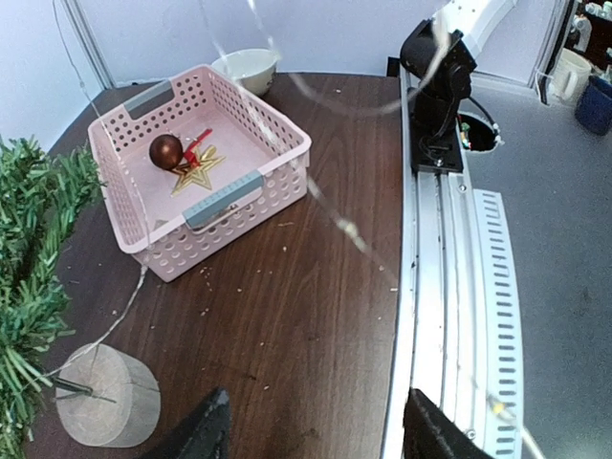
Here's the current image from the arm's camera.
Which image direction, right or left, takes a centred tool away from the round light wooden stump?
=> right
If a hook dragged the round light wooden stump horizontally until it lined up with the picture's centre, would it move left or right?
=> right
